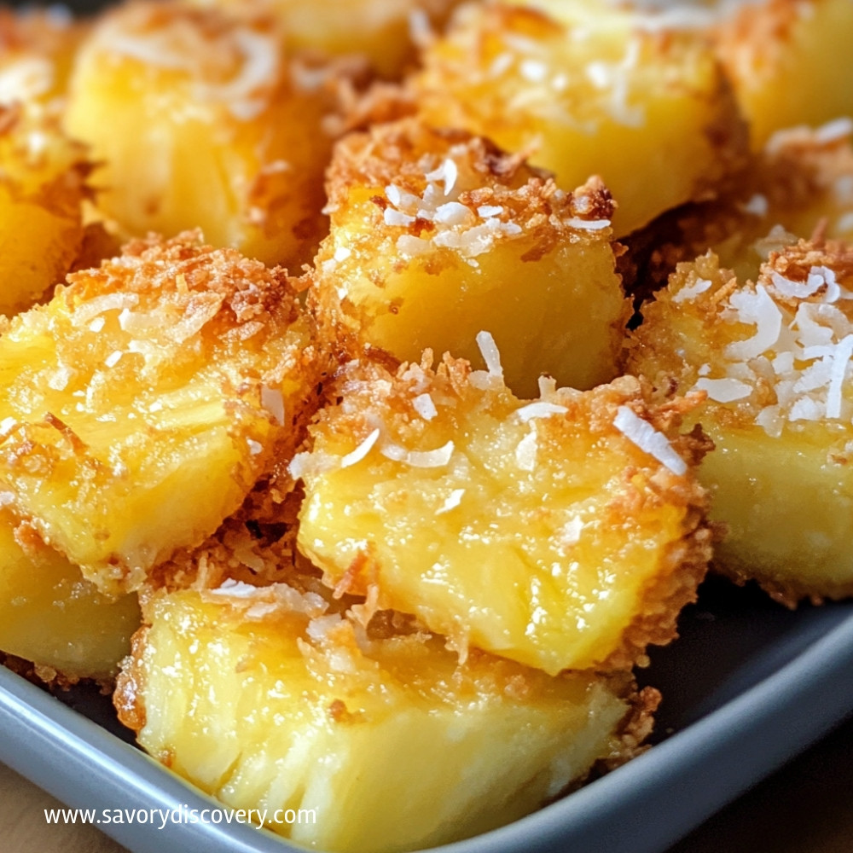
how long the fried pineapple chunk seen at (506, 513) is?
[A] 39 mm
[B] 63 mm
[C] 102 mm
[A] 39 mm
Depth estimate for the fried pineapple chunk seen at (506, 513), please.
[A] 59 mm
[B] 95 mm
[C] 248 mm
[D] 154 mm
[D] 154 mm
